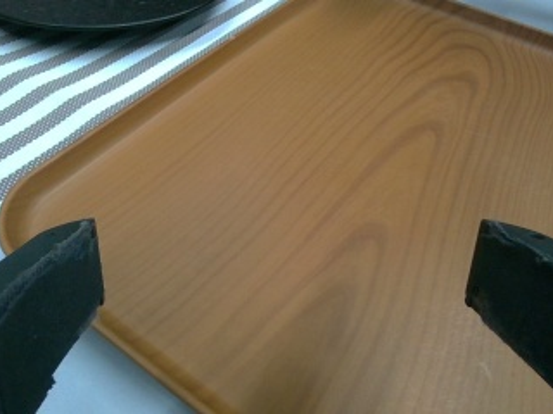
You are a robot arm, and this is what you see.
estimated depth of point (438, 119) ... 25 cm
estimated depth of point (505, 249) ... 8 cm
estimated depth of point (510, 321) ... 8 cm
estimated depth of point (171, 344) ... 14 cm
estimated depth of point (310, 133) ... 22 cm
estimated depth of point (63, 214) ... 16 cm
